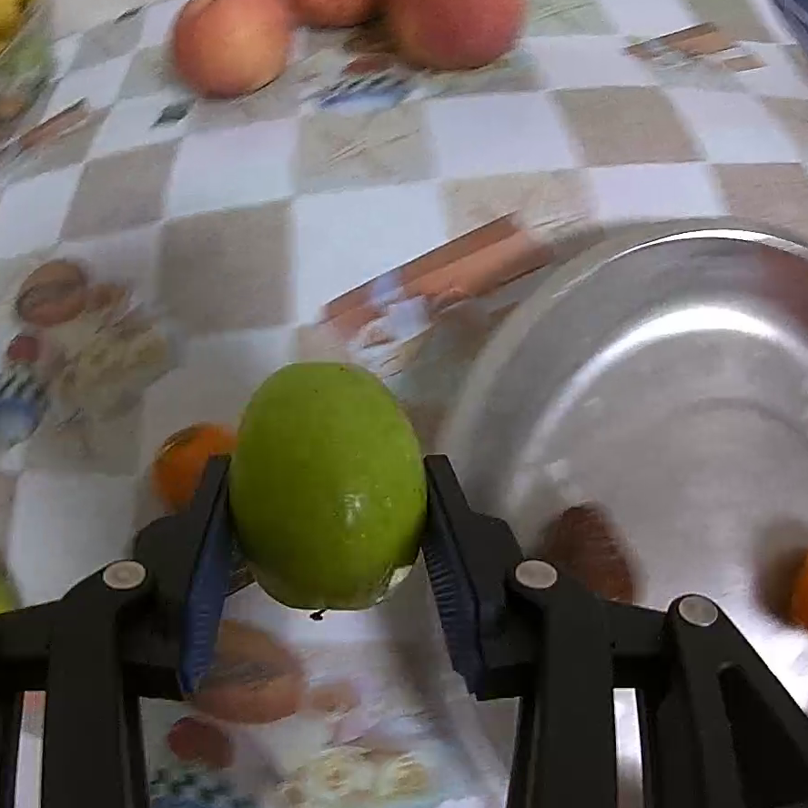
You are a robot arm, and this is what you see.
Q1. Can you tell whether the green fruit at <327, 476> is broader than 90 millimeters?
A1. Nope

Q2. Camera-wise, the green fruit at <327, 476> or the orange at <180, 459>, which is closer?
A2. The green fruit

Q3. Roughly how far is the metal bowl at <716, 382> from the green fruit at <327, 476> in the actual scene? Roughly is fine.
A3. Around 172 millimeters

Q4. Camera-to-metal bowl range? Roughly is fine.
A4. Around 176 millimeters

